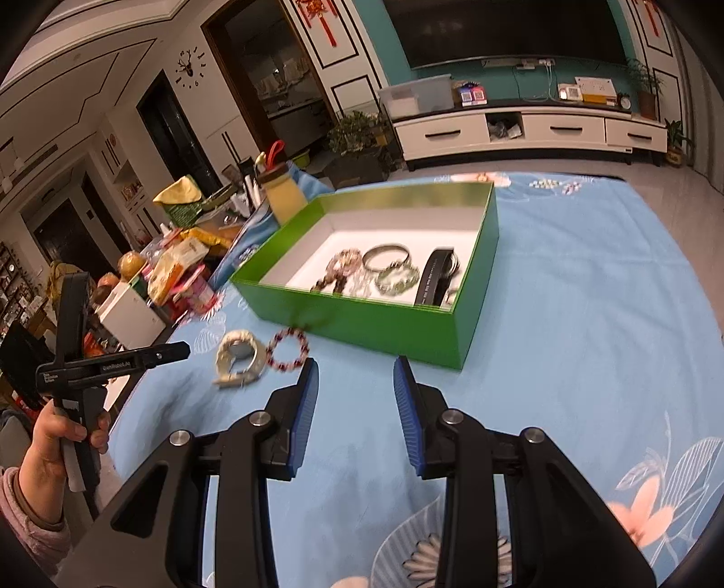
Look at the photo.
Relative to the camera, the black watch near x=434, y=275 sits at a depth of 26 centimeters.
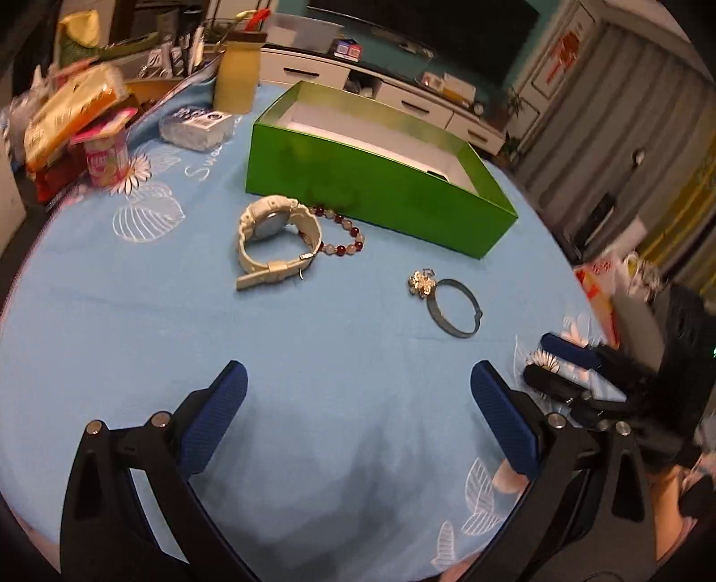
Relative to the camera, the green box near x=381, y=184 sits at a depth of 23 centimeters.
